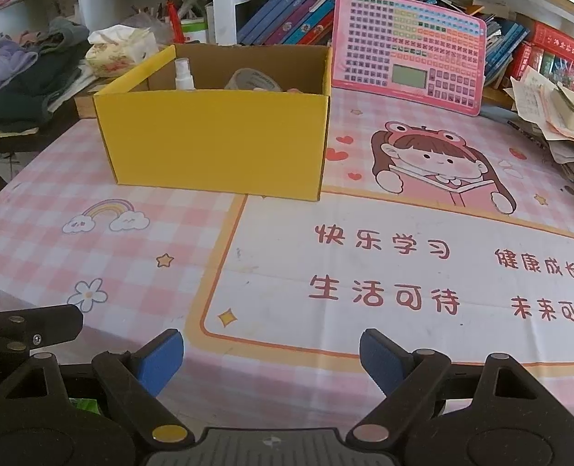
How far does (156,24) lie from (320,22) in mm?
366

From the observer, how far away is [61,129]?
49.9 cm

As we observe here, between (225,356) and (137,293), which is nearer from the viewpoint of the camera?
(225,356)

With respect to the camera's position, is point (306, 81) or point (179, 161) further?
point (306, 81)

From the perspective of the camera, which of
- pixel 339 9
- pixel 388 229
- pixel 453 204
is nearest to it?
pixel 388 229

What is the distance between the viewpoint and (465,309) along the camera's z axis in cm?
27.0

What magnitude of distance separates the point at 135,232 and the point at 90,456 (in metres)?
0.304

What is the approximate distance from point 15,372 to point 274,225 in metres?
0.282

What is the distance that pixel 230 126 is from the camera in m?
0.309

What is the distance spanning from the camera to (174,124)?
311 millimetres

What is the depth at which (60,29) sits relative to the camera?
525 mm

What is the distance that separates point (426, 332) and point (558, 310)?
172mm

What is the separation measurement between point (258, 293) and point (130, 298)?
109 millimetres

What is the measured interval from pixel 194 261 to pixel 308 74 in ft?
1.058

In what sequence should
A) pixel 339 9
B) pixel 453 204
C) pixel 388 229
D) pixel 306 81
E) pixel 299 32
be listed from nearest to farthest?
1. pixel 388 229
2. pixel 453 204
3. pixel 306 81
4. pixel 339 9
5. pixel 299 32

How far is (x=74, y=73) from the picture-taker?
0.541 metres

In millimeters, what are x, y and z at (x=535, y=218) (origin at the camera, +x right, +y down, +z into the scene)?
(336, -25, 373)

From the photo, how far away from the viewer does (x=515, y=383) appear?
0.069m

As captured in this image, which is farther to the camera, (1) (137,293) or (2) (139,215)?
(2) (139,215)

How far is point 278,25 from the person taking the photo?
0.658m

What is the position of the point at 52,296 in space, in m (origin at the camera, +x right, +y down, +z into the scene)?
(-0.214, 0.055, 0.257)

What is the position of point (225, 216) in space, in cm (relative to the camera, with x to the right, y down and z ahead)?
(-6.1, -1.7, 34.1)

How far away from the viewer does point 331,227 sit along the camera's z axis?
0.335 meters
